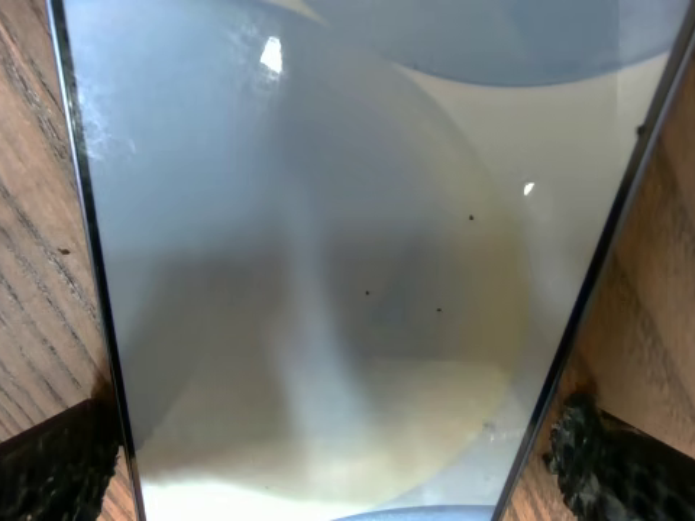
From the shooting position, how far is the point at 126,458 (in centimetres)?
10.0

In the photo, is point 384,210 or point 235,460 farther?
point 235,460

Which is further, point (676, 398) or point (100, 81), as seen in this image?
point (676, 398)

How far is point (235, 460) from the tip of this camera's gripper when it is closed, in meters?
0.024

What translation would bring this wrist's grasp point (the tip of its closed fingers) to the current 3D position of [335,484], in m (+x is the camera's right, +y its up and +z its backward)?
(-0.001, -0.014, -0.006)

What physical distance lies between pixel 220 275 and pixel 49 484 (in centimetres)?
4.4

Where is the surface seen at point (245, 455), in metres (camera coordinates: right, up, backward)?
(-0.021, -0.041, -0.098)

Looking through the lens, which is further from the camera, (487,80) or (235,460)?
(235,460)

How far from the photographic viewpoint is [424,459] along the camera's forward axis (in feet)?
0.323

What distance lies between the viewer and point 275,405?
0.092 m

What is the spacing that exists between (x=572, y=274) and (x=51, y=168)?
0.285 feet

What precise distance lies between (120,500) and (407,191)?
98 millimetres

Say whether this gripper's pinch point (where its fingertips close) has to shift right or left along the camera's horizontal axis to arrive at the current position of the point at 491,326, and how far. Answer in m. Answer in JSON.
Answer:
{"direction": "right", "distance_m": 0.027}

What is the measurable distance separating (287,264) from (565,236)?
0.150 feet

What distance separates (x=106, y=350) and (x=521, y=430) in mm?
84

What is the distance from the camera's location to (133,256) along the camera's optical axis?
0.259 ft

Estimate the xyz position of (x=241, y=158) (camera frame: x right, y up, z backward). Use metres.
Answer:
(-0.016, 0.015, -0.071)

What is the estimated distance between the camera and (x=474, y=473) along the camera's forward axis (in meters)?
0.101

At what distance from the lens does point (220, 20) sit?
0.062 meters

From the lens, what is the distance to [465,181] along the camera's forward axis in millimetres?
72

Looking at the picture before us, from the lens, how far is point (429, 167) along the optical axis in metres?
0.071

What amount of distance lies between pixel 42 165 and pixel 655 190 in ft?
0.316

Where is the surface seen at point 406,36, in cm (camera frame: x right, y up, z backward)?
(0.8, 3.0, -6.3)

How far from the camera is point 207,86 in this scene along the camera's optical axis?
6.6 cm
